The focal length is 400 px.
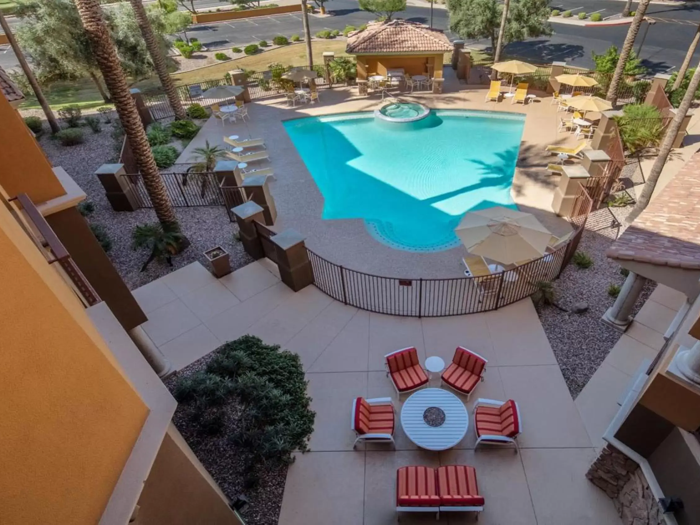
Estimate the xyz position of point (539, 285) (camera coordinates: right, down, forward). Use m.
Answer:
(5.72, 0.71, 11.52)

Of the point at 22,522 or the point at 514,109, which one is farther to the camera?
the point at 514,109

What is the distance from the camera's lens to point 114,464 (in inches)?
175

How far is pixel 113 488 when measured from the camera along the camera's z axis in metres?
4.36

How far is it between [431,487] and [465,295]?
6.07 metres

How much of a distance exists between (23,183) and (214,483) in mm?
6420

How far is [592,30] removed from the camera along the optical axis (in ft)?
125

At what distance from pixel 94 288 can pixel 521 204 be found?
14.8 metres

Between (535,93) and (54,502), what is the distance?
29.8 meters

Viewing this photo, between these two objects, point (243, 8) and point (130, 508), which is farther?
point (243, 8)

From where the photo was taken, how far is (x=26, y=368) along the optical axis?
3.53 meters

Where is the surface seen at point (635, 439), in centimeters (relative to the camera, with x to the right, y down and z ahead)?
(515, 319, 672)

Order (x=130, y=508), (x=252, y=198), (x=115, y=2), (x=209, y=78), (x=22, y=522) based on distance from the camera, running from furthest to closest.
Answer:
1. (x=115, y=2)
2. (x=209, y=78)
3. (x=252, y=198)
4. (x=130, y=508)
5. (x=22, y=522)

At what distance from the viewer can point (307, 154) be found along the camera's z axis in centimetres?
2239

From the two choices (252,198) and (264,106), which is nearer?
(252,198)

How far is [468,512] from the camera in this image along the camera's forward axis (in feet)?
24.9

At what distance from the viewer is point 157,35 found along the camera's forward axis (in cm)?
2735

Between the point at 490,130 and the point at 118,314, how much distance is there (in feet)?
69.8

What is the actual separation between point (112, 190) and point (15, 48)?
1151 centimetres

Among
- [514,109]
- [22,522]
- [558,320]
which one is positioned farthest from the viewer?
[514,109]

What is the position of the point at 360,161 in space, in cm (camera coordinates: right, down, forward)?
(66, -532, 2136)

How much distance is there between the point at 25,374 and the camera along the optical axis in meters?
3.52

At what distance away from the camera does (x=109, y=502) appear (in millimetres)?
4251
